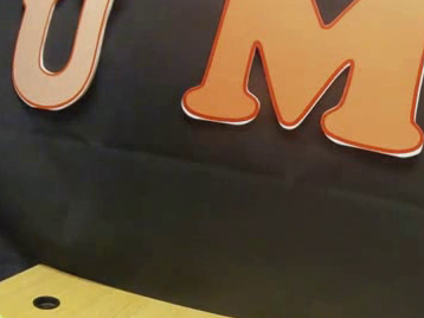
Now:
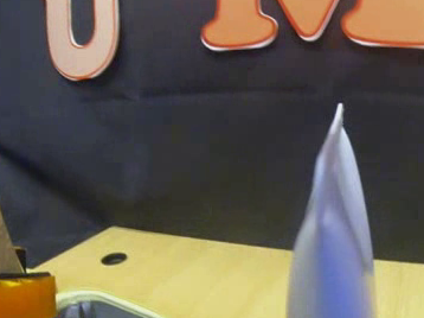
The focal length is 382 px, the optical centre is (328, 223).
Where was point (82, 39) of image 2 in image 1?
[53, 65]
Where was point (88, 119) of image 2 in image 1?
[37, 151]
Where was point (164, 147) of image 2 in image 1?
[114, 200]
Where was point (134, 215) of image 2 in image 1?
[66, 258]
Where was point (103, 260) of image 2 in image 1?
[35, 302]
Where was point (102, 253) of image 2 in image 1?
[32, 293]
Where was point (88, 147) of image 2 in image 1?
[32, 181]
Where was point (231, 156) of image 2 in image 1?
[182, 221]
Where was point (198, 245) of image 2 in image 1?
[130, 299]
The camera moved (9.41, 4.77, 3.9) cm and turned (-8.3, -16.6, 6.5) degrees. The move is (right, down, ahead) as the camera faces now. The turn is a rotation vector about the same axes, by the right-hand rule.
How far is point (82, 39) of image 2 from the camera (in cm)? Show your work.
Same point in image 1: (53, 65)
Lens distortion: too large to triangulate
Depth by eye ≈ 53.4 cm
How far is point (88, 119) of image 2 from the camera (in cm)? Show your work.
Same point in image 1: (37, 151)
Lens distortion: too large to triangulate
Depth by eye ≈ 62.5 cm
